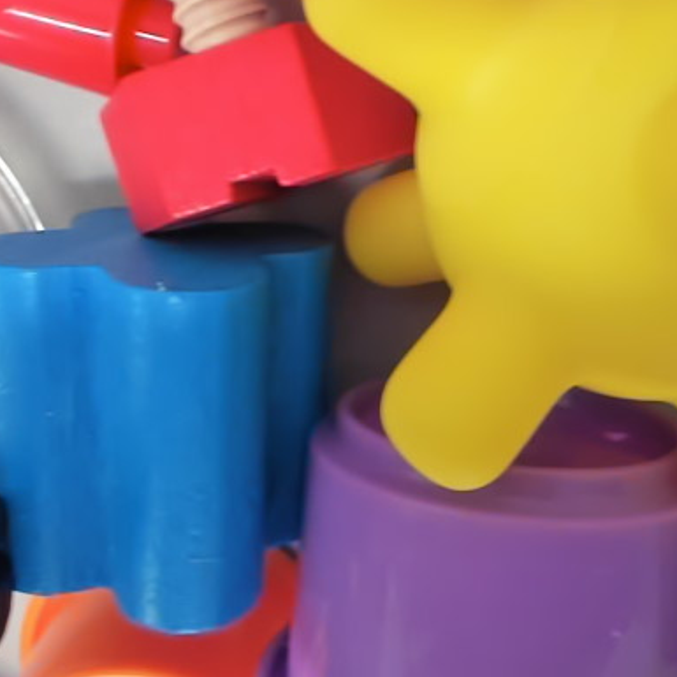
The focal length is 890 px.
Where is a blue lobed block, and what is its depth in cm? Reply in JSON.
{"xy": [148, 370], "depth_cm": 9.1}
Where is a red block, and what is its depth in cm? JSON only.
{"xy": [238, 120], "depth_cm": 9.6}
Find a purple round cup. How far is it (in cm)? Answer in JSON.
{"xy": [551, 586], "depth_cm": 9.0}
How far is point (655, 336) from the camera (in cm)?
7.8
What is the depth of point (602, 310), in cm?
7.7
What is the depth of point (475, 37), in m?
0.07
